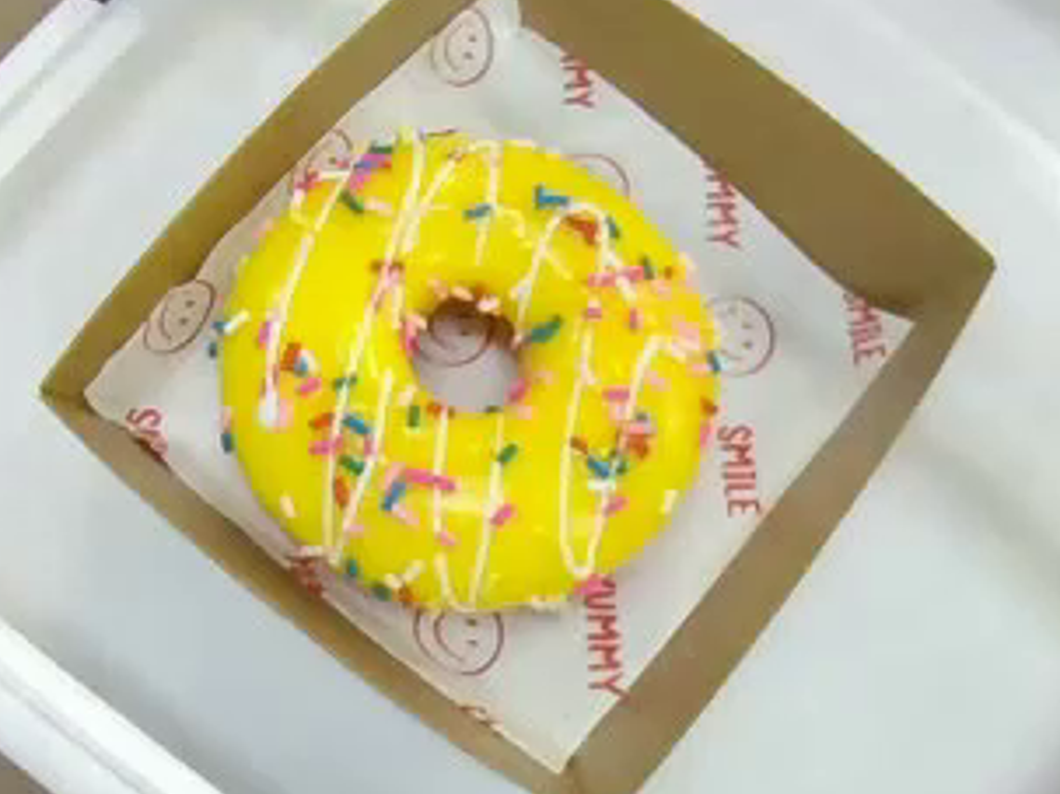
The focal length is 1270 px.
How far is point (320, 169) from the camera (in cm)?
22.9
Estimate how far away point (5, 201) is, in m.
0.231
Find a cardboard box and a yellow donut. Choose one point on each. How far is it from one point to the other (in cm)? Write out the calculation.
Cardboard box: pixel (823, 187), depth ≈ 24.9 cm
Yellow donut: pixel (442, 508), depth ≈ 21.5 cm
Offset across the image ≈ 10.2 cm
Depth offset = 24.9 − 21.5 = 3.4 cm
Straight-line distance = √(offset across the image² + depth offset²) = √(10.2² + 3.4²) = 10.8 cm
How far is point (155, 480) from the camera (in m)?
0.222
